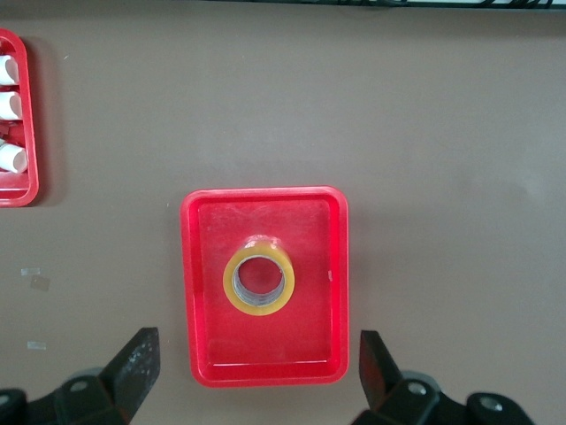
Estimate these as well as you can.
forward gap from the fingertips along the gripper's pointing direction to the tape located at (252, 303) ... 14.6 inches.
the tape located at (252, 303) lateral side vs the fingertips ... Left.
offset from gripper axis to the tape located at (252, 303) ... 1.5 inches to the left; 5.0 inches down.
